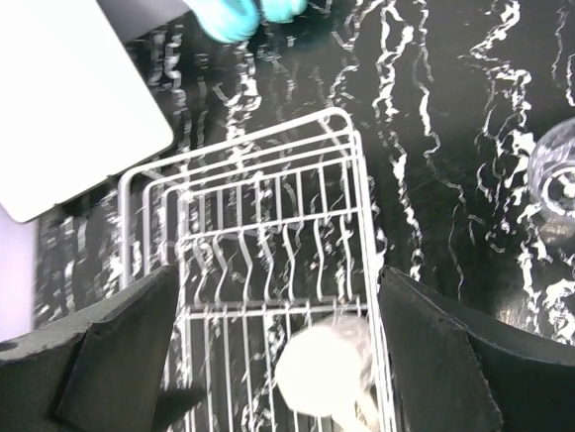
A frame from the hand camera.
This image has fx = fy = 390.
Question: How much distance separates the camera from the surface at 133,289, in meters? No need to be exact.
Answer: 0.11 meters

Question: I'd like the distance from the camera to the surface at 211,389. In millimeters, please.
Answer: 520 millimeters

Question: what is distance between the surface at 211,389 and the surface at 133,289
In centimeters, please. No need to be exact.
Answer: 46 centimeters

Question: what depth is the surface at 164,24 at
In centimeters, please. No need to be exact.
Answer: 67 centimeters

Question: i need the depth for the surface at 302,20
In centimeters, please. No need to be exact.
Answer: 54 centimeters

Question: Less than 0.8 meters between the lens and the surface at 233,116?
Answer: yes

